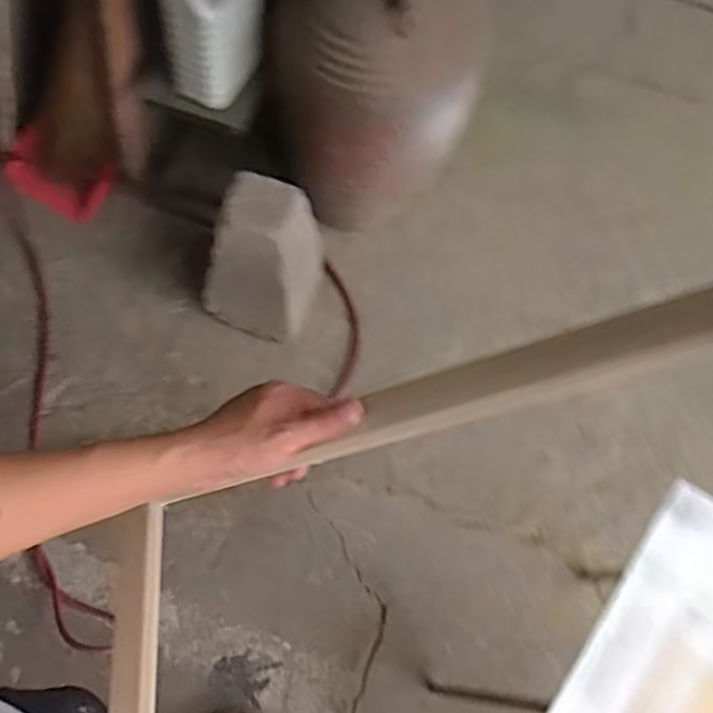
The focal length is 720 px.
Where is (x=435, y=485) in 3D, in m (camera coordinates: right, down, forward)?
(0.154, 0.264, 1.462)

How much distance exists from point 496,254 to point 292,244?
583 millimetres

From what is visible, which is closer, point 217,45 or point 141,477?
point 141,477

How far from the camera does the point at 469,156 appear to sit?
1.72m

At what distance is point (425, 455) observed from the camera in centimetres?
148.8

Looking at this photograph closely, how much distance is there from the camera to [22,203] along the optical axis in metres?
1.61

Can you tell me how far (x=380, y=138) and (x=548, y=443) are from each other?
706mm

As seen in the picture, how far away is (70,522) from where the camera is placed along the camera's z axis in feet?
1.51

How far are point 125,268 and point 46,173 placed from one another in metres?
0.29

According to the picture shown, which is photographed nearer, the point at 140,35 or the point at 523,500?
the point at 140,35

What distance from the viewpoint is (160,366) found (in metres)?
1.51

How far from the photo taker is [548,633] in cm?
133.6

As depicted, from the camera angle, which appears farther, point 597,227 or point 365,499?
point 597,227

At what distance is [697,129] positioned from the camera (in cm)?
195.9

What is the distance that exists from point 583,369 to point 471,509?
104.3 cm

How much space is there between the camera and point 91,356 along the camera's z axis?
1.50 metres

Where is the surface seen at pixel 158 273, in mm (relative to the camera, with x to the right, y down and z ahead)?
(-439, -178, 1582)

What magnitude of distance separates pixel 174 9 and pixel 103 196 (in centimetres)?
52.8

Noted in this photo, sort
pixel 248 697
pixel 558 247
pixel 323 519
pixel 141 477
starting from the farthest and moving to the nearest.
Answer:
1. pixel 558 247
2. pixel 323 519
3. pixel 248 697
4. pixel 141 477

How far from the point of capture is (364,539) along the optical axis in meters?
1.38

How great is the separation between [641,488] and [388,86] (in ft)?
3.00

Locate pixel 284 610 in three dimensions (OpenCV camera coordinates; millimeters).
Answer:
(-138, 483, 1320)

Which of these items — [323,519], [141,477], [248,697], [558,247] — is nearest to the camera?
[141,477]
